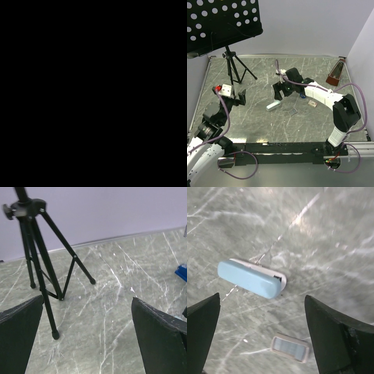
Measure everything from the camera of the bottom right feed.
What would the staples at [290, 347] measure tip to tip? around 6.4 cm
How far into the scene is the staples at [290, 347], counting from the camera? About 25.2 cm.
